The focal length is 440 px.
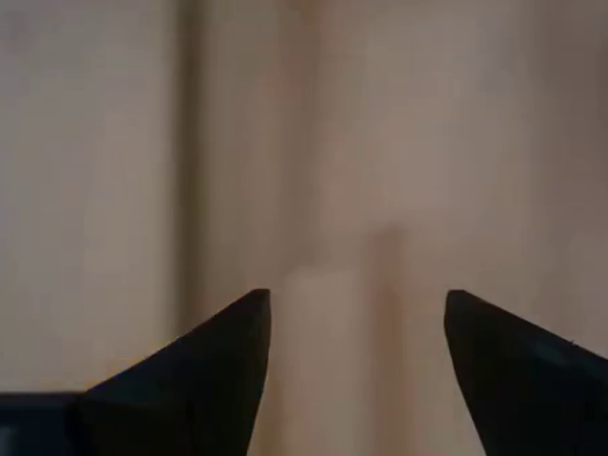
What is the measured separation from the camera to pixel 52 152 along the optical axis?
10.06 inches

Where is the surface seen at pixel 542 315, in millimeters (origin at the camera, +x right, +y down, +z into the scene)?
(117, 43, 208)

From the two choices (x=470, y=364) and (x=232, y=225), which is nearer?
(x=470, y=364)

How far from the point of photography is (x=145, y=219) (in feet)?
0.796

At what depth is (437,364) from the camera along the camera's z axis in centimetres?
22.1

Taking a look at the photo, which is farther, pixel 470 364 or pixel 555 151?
pixel 555 151

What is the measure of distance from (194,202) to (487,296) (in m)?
0.178

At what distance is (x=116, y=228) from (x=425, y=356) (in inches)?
7.01

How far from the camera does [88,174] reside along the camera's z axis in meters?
0.247

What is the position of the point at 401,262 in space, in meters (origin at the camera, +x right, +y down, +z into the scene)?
(0.052, 0.019, 0.232)

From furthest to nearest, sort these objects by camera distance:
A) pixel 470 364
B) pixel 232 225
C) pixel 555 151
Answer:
pixel 232 225, pixel 555 151, pixel 470 364

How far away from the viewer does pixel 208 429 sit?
0.064m

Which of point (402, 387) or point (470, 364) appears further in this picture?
point (402, 387)

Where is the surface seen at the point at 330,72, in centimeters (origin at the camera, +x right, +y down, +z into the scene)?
(1.6, -9.0, 25.7)

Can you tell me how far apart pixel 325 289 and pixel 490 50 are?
0.512 feet

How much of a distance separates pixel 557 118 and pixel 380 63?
0.098 metres

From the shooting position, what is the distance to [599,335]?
0.654ft

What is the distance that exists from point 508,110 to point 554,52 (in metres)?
0.037

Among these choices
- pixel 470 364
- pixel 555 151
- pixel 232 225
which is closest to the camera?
pixel 470 364

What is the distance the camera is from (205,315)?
10.39 inches

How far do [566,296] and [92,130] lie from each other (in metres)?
0.263

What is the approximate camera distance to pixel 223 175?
271 mm

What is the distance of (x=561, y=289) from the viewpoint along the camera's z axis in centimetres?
20.7
